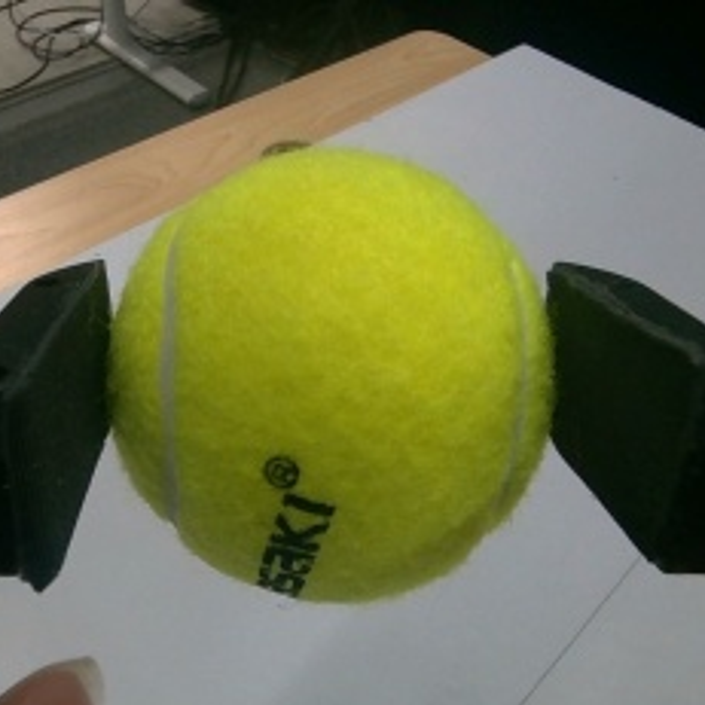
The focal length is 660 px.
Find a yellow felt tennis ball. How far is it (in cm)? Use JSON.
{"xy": [331, 392], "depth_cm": 8.3}
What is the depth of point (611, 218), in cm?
41.6
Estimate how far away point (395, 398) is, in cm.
8.4
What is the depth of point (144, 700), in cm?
22.0
